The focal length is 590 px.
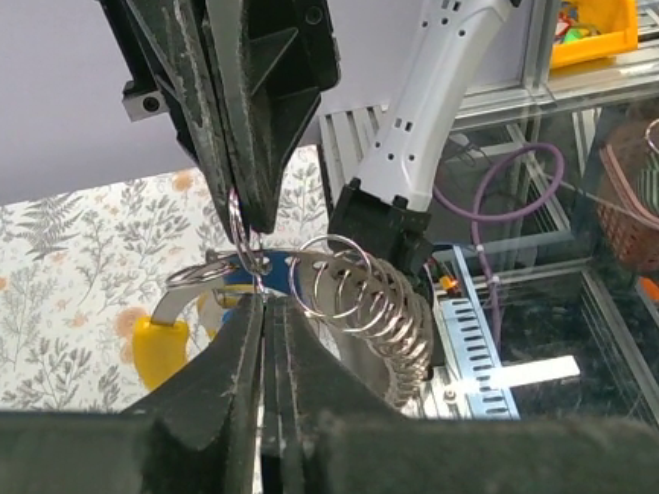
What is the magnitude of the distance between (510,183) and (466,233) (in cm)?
10.4

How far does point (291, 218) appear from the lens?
733 millimetres

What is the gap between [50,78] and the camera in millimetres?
735

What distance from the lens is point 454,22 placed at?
1.598 ft

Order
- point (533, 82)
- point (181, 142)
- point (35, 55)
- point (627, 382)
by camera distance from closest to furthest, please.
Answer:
1. point (181, 142)
2. point (627, 382)
3. point (35, 55)
4. point (533, 82)

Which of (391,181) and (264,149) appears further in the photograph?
(391,181)

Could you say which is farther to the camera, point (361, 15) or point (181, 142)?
point (361, 15)

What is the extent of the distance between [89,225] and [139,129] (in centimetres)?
15.5

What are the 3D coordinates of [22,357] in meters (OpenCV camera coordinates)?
(-0.352, 0.128, 0.649)

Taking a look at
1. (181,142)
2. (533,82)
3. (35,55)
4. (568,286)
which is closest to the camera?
(181,142)

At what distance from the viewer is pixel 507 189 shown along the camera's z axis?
736 mm

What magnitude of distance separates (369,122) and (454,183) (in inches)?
6.30

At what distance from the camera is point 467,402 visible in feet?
1.84

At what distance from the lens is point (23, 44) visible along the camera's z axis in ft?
2.28

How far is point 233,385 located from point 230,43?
0.307ft

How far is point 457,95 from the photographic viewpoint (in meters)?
0.51

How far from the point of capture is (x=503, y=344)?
59.5 cm

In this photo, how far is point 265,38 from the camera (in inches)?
7.28

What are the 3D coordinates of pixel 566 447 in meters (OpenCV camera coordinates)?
(0.013, 0.011, 0.034)

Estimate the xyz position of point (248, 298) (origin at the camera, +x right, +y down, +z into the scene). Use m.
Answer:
(-0.019, 0.012, 0.139)

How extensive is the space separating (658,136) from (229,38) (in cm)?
73.9
